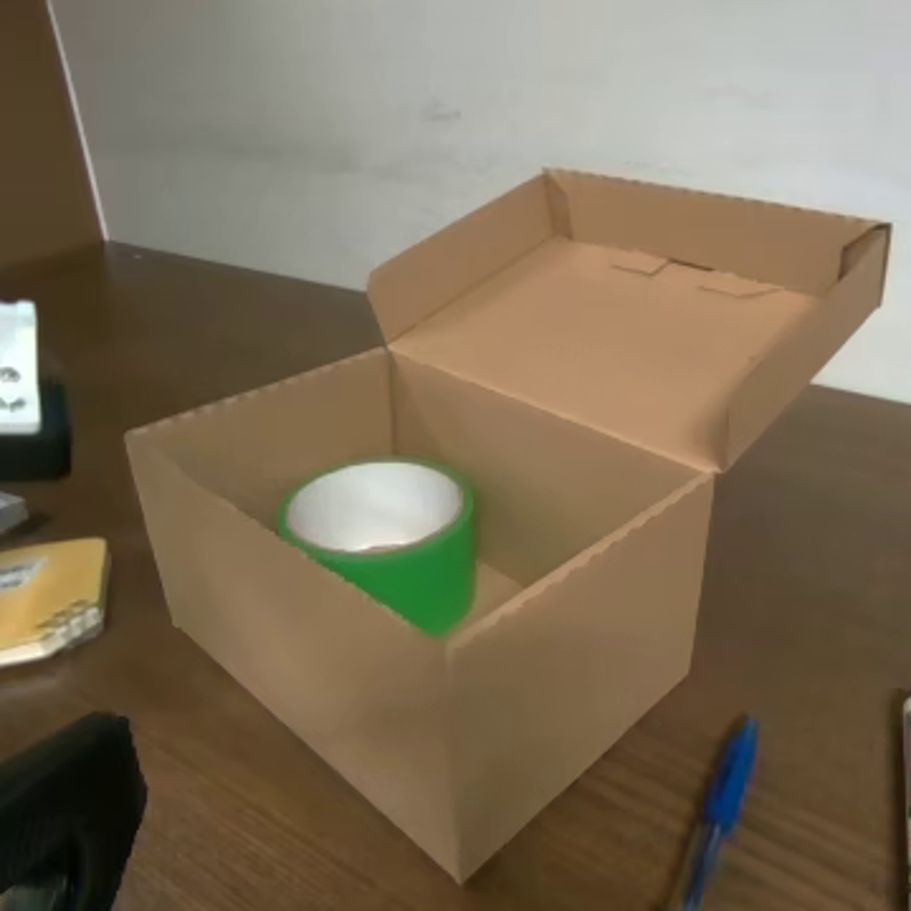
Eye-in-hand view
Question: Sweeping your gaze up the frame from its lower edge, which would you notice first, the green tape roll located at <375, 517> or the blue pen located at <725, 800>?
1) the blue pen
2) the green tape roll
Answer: 1

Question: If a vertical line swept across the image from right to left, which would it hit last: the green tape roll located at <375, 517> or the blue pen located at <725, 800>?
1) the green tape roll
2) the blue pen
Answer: 1

